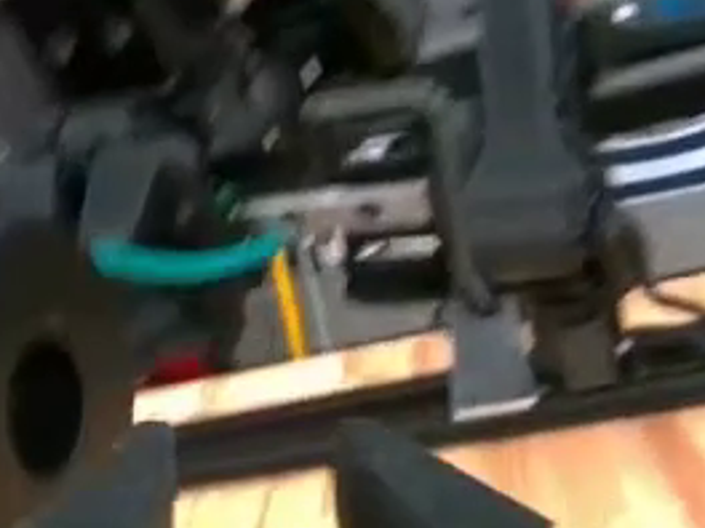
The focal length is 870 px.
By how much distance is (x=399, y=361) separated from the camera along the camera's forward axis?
2.380 feet

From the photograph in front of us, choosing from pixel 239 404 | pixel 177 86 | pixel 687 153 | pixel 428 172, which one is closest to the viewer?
pixel 428 172

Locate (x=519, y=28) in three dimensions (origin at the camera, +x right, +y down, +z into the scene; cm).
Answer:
(8.8, -13.0, 51.8)

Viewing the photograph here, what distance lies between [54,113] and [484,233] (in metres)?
0.33

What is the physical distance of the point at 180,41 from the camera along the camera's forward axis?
236 mm

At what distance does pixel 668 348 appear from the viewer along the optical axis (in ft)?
1.99

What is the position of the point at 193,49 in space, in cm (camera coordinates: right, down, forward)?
(-4.4, -6.0, 24.0)

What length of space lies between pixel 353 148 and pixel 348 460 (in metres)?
0.14

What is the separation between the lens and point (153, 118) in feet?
0.79

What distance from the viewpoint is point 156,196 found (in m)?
0.21

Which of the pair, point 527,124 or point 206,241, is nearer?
point 206,241

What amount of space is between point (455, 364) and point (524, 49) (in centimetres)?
23.1

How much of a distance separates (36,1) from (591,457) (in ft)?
1.43

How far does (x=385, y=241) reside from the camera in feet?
0.78

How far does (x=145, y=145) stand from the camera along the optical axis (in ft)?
0.74

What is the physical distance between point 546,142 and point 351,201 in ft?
1.06

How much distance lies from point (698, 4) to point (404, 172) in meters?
0.82

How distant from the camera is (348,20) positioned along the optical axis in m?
0.33

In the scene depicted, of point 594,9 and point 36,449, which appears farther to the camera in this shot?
point 594,9

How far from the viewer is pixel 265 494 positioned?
1.937 ft

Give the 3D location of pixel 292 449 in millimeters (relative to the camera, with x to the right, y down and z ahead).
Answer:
(-44, 131, 611)

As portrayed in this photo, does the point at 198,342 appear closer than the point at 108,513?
No

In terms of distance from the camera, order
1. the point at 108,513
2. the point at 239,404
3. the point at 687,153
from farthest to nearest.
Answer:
1. the point at 687,153
2. the point at 239,404
3. the point at 108,513
